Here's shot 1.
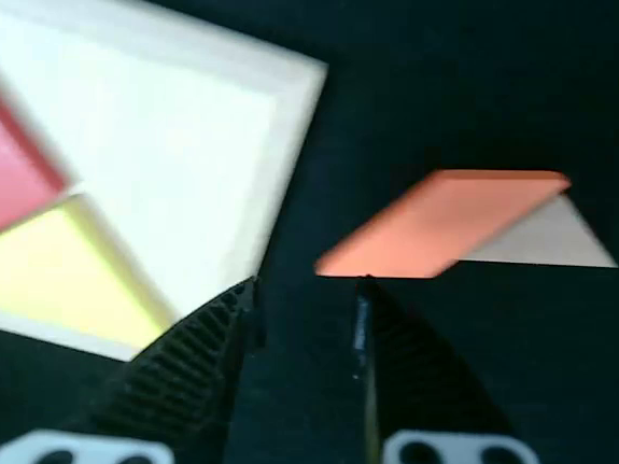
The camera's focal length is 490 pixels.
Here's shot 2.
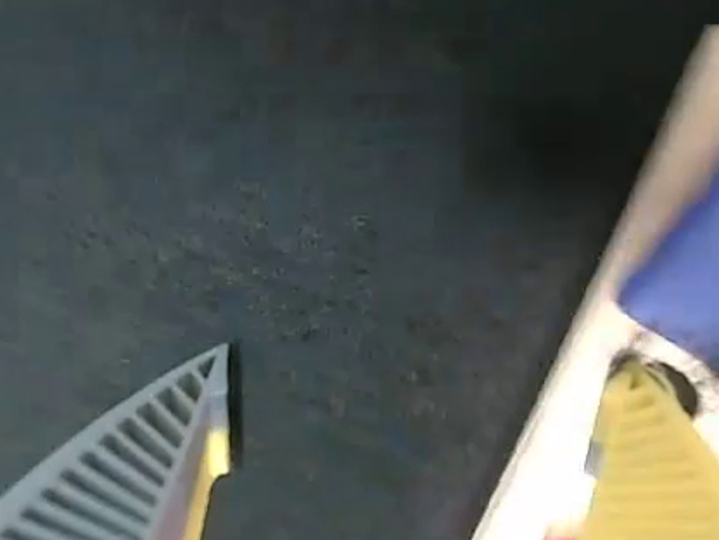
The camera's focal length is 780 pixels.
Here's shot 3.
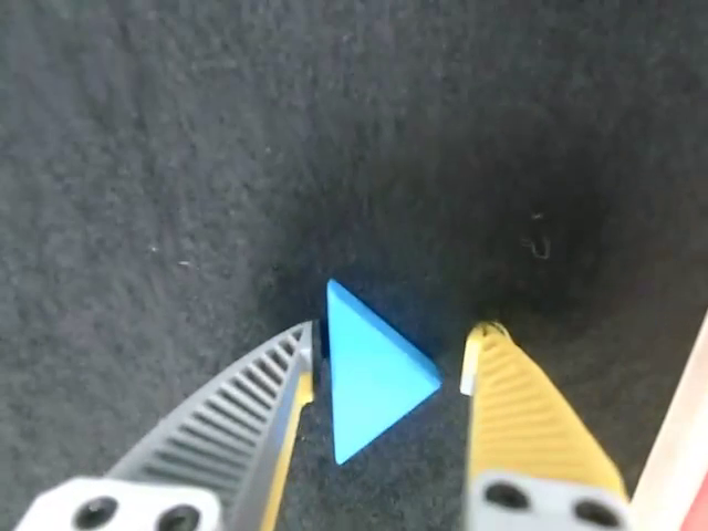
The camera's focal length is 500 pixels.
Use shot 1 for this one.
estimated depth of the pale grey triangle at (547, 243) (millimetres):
162
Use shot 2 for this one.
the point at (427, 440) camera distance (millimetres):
172
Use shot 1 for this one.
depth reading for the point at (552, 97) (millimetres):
138
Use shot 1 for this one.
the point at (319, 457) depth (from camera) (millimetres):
227
